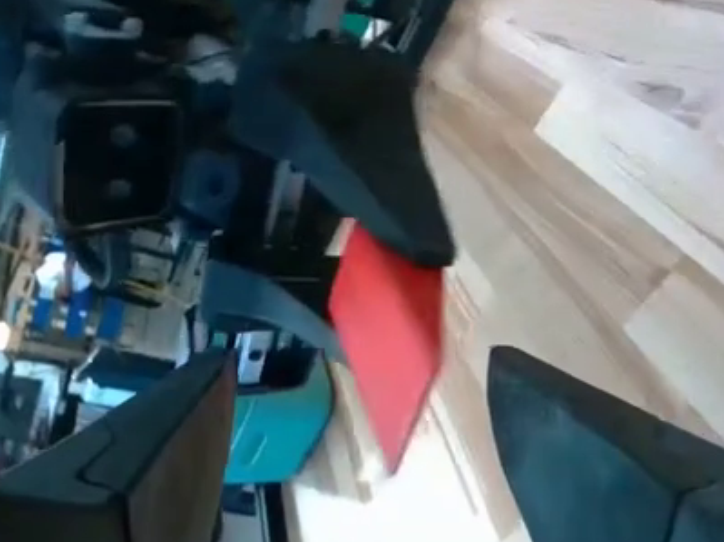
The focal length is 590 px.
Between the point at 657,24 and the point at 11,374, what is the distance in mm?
4541

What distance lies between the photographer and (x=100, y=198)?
0.185 m

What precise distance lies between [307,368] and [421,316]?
151 millimetres

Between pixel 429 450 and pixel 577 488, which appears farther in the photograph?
pixel 429 450

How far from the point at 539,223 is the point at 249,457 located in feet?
1.047

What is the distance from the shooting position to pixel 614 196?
311mm

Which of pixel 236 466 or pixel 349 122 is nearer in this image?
pixel 349 122

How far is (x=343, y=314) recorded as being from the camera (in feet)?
0.473

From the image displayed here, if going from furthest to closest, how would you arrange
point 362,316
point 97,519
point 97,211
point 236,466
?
point 236,466, point 97,211, point 362,316, point 97,519

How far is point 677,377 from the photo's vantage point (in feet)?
0.838

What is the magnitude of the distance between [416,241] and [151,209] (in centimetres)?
10.7

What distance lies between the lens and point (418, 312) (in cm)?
11.6

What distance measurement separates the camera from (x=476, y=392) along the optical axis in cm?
36.5

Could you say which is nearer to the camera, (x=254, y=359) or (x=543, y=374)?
(x=543, y=374)

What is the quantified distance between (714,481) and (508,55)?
1.346 feet

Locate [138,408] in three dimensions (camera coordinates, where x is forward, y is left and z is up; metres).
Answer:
(0.075, 0.029, -0.018)

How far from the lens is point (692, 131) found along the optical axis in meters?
0.281

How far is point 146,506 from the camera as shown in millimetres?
61

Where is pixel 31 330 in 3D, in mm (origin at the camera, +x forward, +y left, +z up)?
(4469, 2632, -478)

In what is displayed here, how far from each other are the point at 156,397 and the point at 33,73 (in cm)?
14.3

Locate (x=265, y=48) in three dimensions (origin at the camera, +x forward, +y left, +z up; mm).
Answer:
(158, 26, 60)

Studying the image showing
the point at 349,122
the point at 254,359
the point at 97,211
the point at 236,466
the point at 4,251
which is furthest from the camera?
the point at 4,251

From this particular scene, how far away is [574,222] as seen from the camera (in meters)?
0.331
